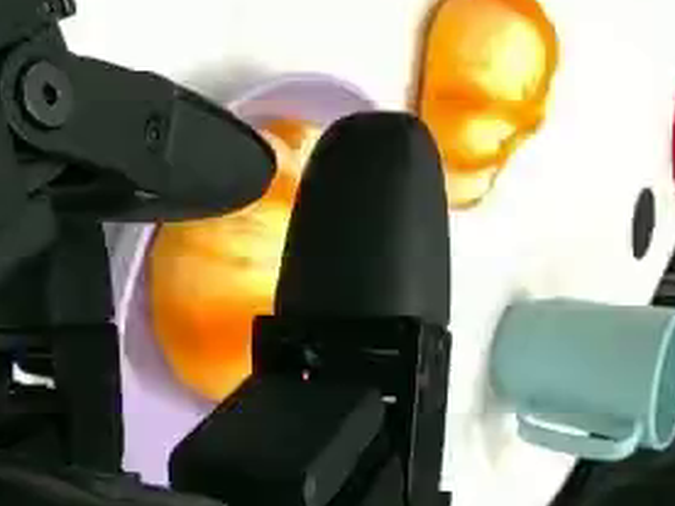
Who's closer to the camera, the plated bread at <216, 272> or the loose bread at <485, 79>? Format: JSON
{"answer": "plated bread"}
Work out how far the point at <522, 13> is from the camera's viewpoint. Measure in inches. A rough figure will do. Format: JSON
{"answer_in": 17}
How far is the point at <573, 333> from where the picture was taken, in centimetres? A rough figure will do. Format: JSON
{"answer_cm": 53}
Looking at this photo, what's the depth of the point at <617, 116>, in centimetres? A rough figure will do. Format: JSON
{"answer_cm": 69}
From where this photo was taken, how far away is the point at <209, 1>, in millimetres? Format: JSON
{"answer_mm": 324}
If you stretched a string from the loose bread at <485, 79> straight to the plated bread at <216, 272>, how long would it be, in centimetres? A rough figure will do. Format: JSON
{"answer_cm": 20}
